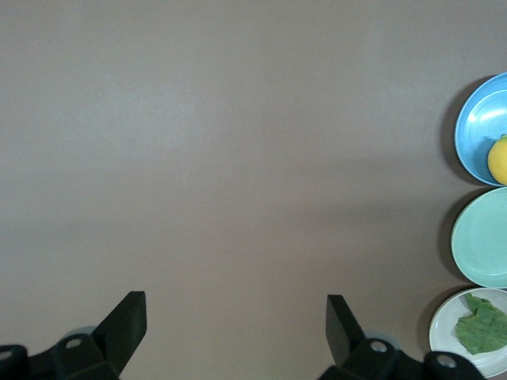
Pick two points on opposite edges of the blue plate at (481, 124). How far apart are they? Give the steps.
True size: about 16.3 cm
Opposite edges: (480, 85), (480, 180)
Size in the image = 180 - 85 = 95 px
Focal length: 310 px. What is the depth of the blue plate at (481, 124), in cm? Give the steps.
Depth = focal length * true size / size in the image = 310 * 16.3 / 95 = 53.2 cm
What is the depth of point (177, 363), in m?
0.644
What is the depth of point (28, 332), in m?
0.635
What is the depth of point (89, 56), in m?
0.534
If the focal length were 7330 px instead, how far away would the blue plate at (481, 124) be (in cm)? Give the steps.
Depth = focal length * true size / size in the image = 7330 * 16.3 / 95 = 1257.7 cm
